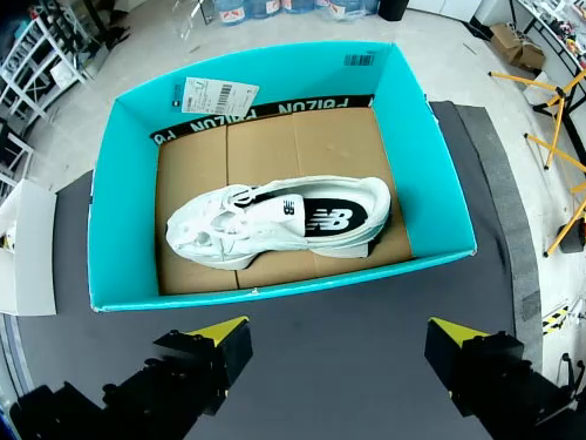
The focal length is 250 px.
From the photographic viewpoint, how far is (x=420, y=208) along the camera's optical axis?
27.6 centimetres

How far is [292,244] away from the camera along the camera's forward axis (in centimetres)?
26.4

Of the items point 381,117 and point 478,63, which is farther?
point 478,63

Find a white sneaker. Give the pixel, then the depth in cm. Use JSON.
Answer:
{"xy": [281, 220], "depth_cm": 26.1}

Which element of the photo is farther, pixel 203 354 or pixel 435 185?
pixel 435 185

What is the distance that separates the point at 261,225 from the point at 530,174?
187.6 cm

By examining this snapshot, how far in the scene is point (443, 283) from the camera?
12.28 inches

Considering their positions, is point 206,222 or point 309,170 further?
point 309,170

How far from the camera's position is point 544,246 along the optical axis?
96.2 cm

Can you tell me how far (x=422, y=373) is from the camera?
11.05 inches

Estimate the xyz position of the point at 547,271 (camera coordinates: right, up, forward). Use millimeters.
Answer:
(1625, -322, 918)

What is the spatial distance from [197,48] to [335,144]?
198.1 centimetres

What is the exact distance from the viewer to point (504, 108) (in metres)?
1.241

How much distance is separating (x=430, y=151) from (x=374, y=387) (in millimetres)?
329

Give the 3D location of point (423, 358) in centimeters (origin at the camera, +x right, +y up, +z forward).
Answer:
(18.7, -20.8, 28.7)

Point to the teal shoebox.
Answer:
(123, 214)

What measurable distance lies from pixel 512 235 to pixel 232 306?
1.629 ft

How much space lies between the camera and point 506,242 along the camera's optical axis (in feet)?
1.033

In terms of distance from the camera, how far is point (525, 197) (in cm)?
105.9
